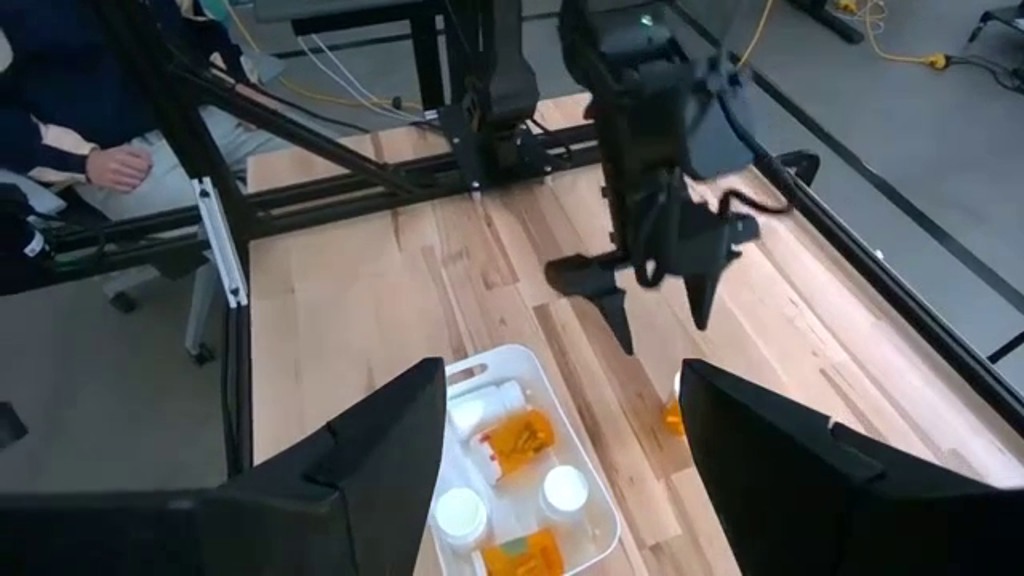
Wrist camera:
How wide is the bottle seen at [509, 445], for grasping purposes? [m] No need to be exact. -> 0.04 m
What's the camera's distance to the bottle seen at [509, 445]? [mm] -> 489 mm
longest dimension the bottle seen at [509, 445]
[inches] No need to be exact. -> 3 in
